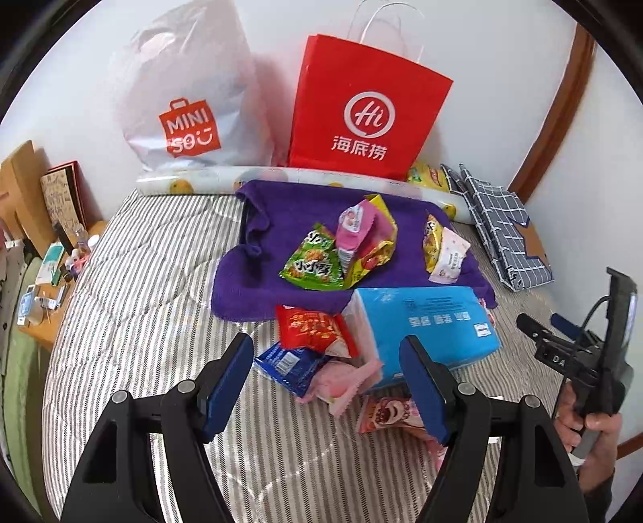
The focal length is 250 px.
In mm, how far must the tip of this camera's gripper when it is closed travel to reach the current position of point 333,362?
90

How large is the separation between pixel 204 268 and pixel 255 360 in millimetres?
132

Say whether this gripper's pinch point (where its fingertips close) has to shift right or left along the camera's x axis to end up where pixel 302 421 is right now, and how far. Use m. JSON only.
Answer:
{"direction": "left", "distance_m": 0.020}

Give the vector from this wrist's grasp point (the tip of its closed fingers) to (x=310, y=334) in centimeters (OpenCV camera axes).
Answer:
(-1.3, 1.5, 6.7)

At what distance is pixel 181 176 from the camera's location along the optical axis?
31.1cm

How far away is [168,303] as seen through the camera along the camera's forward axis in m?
0.223

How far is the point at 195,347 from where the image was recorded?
0.662 feet

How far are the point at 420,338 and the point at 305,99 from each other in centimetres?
36.0

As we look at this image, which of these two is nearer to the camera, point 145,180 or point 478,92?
point 145,180

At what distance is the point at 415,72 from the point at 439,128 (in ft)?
0.759

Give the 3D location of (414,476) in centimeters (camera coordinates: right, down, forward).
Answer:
(8.0, 18.6, 15.9)

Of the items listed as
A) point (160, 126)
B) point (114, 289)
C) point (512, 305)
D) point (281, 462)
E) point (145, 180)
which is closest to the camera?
point (281, 462)

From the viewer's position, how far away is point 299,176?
358 mm

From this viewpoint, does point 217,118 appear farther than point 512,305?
No

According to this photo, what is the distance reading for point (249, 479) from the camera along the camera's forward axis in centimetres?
13.7

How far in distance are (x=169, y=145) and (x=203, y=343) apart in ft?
0.996

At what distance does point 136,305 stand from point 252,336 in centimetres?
13.8

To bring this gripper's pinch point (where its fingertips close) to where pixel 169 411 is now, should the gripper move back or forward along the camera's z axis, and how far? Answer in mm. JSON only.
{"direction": "back", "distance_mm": 74}

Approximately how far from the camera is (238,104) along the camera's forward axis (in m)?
0.271

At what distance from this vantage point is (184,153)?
0.997ft

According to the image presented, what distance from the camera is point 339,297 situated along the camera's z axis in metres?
0.240

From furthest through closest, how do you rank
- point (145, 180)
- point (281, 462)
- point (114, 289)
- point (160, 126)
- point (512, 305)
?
point (512, 305), point (145, 180), point (160, 126), point (114, 289), point (281, 462)

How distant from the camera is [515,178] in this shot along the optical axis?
57.1 cm

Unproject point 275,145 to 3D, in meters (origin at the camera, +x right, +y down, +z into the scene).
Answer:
(-0.100, -0.252, 0.432)

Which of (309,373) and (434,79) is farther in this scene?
(434,79)

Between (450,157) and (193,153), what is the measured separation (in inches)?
22.65

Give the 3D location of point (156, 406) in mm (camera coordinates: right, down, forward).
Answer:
(-59, 46, 61)
